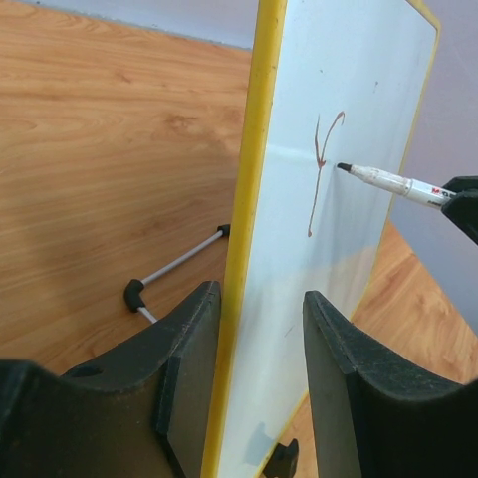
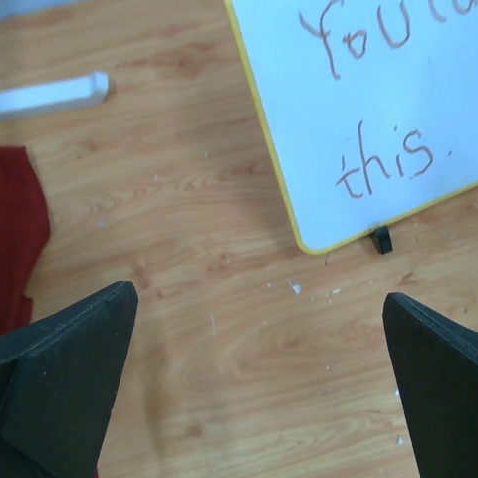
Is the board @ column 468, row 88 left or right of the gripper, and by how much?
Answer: Approximately 184 mm right.
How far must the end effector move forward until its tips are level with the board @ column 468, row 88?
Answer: 278 mm more.
